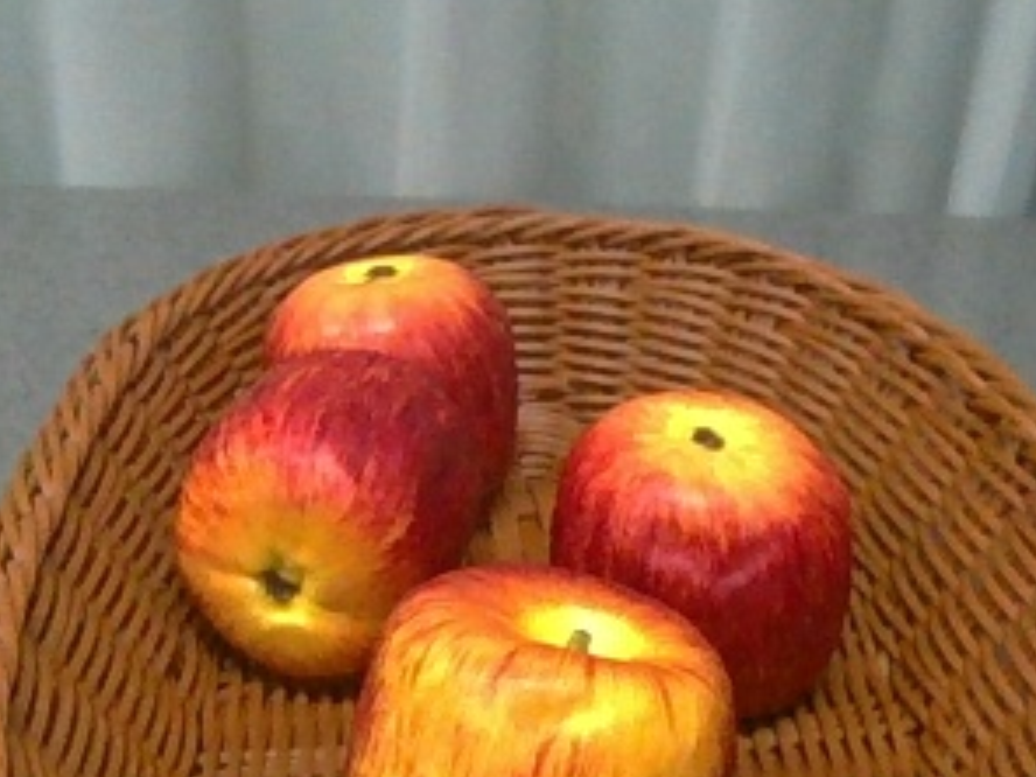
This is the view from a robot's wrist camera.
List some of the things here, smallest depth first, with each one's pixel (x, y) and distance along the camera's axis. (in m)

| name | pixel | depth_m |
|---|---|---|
| red apple | [337, 484] | 0.295 |
| red apple | [719, 509] | 0.296 |
| red apple | [428, 309] | 0.357 |

